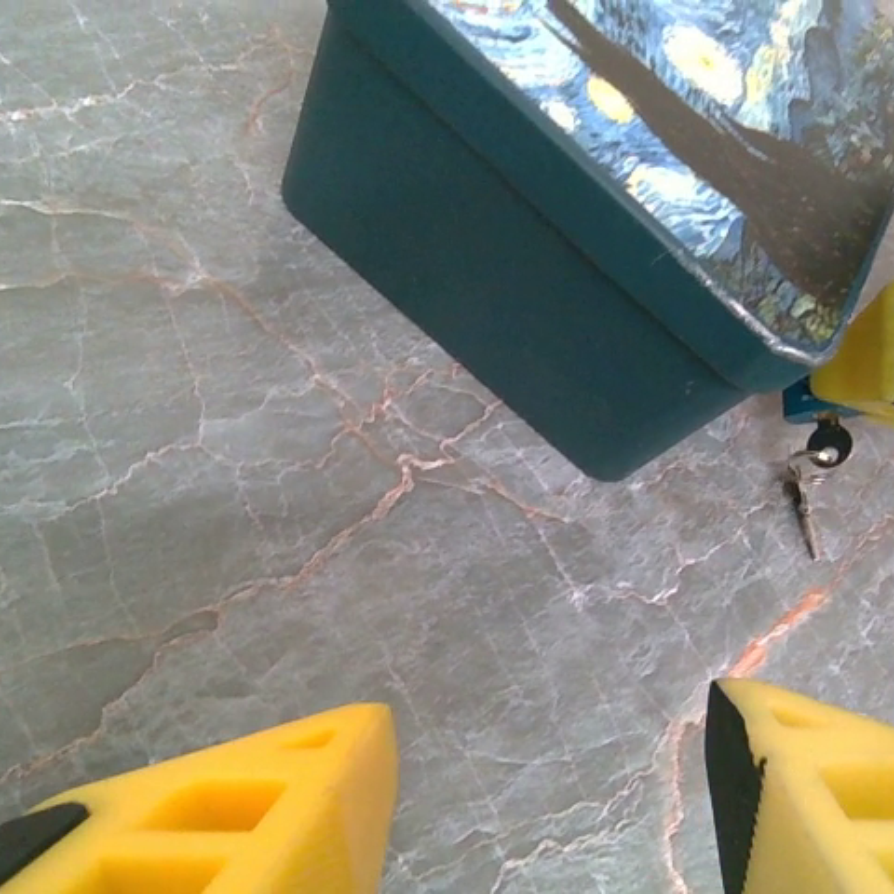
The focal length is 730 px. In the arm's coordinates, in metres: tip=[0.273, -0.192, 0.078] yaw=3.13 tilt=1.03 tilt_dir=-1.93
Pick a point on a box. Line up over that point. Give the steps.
Box: pixel (626, 203)
Where the gripper would land: (384, 761)
Offset right in the image ≈ 0.014 m
Offset up in the image ≈ 0.092 m
Image right, in the arm's axes = (cos(yaw), sin(yaw)) = (cos(3.13), sin(3.13)) = (-1.000, 0.012)
Image up, in the arm's axes = (-sin(yaw), cos(yaw)) = (-0.012, -1.000)
Move = offset right * image right + offset up * image up = 0.014 * (-1.000, 0.012) + 0.092 * (-0.012, -1.000) = (-0.015, -0.092) m
Goal = tip + move = (0.273, -0.192) + (-0.015, -0.092) = (0.258, -0.284) m
Length of the move = sqrt((-0.015)^2 + (-0.092)^2) = 0.093 m
Lined up to begin with (within 0.02 m)? 0.093 >= 0.02, so no
